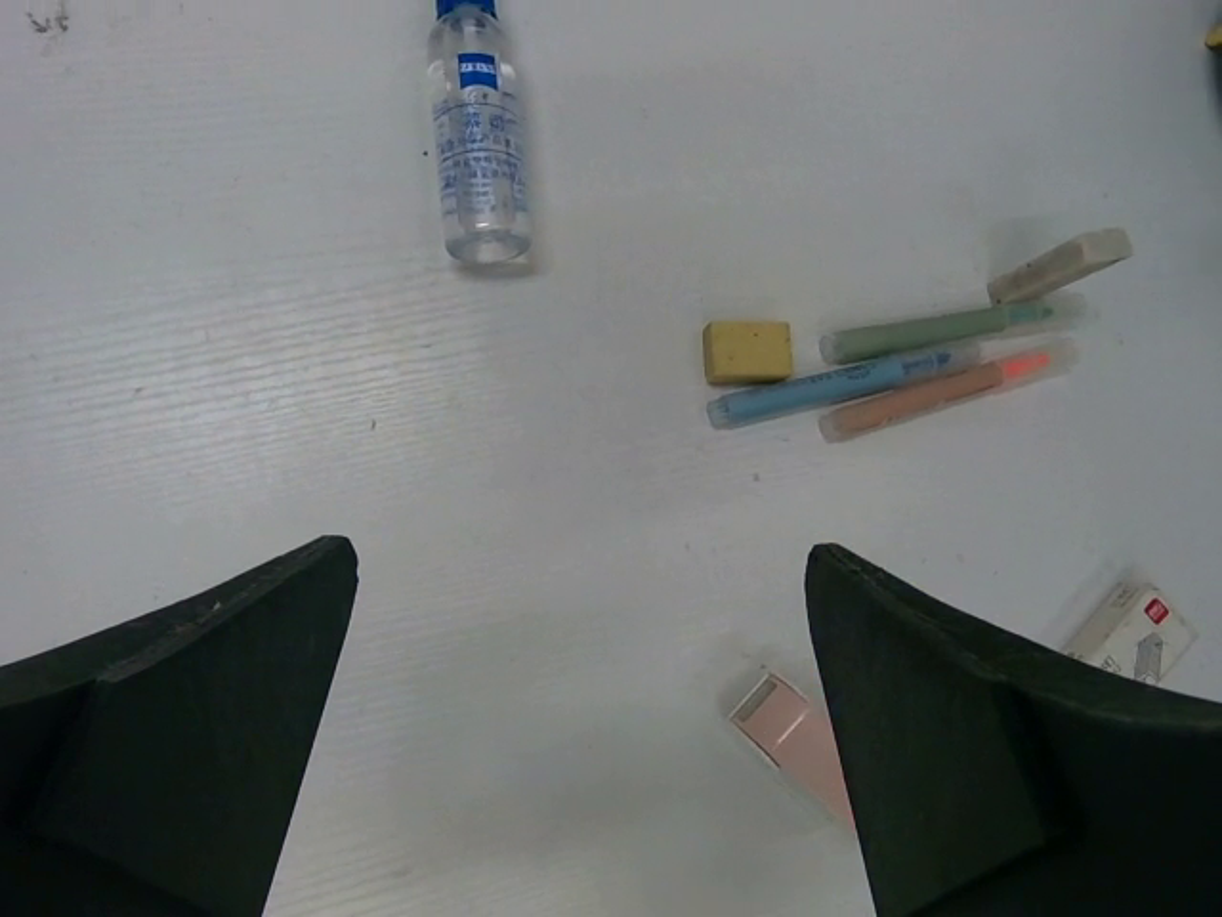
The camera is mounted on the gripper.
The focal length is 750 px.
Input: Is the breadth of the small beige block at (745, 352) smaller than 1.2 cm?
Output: no
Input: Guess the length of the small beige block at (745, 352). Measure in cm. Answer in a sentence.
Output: I'd say 3 cm.
